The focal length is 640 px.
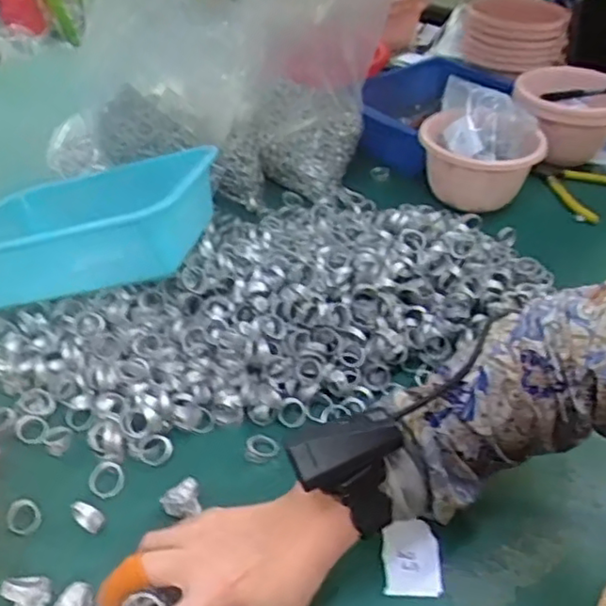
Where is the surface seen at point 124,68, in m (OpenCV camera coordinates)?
(-0.221, -0.291, 0.794)

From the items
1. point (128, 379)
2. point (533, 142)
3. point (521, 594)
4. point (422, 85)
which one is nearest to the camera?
point (521, 594)

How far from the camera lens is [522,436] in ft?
1.434

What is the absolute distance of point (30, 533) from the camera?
480 mm

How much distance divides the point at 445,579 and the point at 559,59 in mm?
880

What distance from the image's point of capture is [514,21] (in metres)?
1.055

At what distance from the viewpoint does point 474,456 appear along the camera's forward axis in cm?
43.5

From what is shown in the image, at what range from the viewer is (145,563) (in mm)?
395

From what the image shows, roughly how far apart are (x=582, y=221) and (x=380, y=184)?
0.898ft

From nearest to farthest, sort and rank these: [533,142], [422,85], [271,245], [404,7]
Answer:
[271,245]
[533,142]
[422,85]
[404,7]

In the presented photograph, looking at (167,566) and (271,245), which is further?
(271,245)

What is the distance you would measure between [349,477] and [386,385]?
0.203m

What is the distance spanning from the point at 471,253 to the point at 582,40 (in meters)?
0.546

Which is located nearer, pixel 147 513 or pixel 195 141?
pixel 147 513

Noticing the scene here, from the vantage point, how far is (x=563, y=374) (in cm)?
41.6

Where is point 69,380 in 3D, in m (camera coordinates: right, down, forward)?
(-0.212, 0.070, 0.581)

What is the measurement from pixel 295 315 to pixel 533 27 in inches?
28.67

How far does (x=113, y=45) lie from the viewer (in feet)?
2.504

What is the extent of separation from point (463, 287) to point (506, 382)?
0.721 ft

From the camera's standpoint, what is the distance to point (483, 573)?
45.8cm

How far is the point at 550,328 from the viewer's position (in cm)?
42.0

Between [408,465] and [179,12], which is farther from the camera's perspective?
[179,12]

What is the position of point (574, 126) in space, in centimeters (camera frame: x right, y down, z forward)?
(37.3, -24.2, 88.1)
